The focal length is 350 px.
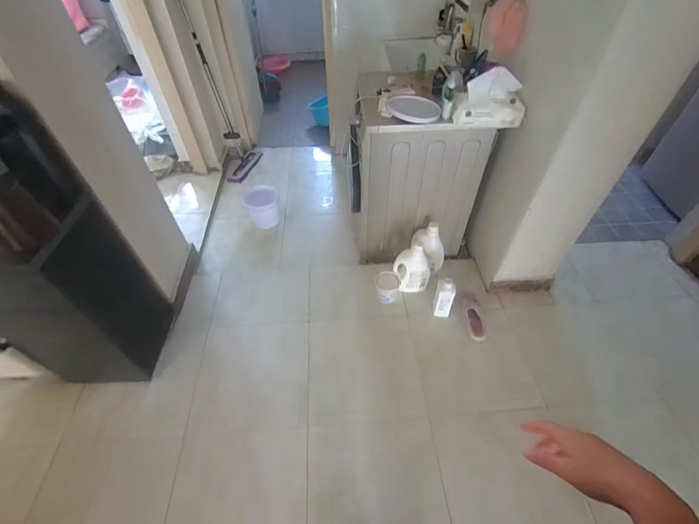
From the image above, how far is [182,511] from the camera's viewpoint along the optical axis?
1.266m

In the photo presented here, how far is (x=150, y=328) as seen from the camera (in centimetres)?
158.6

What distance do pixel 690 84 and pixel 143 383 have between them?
10.651 ft

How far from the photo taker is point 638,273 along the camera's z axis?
1828mm

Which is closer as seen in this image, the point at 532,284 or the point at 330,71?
the point at 532,284

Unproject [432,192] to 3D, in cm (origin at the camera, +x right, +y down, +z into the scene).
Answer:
(39.4, -33.2, 164.9)

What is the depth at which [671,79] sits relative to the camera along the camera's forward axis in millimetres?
1008

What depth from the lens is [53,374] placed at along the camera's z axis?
58.70 inches

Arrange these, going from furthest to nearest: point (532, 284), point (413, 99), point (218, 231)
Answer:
1. point (218, 231)
2. point (532, 284)
3. point (413, 99)

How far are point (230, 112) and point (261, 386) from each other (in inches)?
74.10

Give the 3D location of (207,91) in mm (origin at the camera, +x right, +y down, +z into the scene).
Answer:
(-910, -1091, 2204)

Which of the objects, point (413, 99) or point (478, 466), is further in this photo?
point (413, 99)

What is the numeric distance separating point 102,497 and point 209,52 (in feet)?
7.580

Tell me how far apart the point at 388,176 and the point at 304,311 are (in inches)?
31.32

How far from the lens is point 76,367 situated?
4.785ft

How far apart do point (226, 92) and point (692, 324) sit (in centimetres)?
294.8

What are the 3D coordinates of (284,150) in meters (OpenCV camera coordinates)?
(-0.527, -0.903, 2.783)

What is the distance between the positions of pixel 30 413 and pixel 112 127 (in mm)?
1233

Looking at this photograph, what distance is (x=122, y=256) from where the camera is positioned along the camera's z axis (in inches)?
56.30

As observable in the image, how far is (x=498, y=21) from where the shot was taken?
1.330 m

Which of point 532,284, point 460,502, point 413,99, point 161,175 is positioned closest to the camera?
point 460,502

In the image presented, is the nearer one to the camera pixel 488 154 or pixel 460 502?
pixel 460 502

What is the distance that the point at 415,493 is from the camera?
4.070ft
